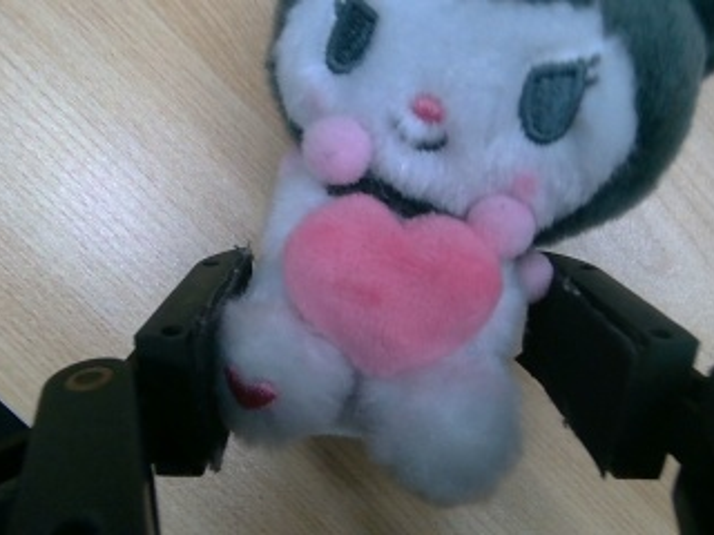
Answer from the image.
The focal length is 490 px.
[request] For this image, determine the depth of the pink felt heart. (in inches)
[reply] 2.8
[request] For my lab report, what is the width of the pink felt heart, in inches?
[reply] 1.2
